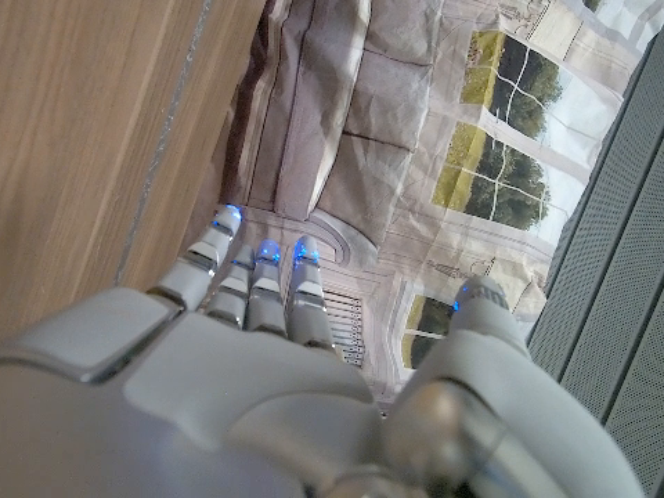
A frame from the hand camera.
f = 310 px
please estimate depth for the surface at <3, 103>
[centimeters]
The depth is 14.7 cm.
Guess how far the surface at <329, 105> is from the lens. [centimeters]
Its depth is about 63.6 cm.
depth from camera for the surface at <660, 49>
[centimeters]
I'd say 143.4 cm.
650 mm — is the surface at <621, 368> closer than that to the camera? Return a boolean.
false
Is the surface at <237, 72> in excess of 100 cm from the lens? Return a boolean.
false
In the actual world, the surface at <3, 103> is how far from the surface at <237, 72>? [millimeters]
Close to 482 mm.
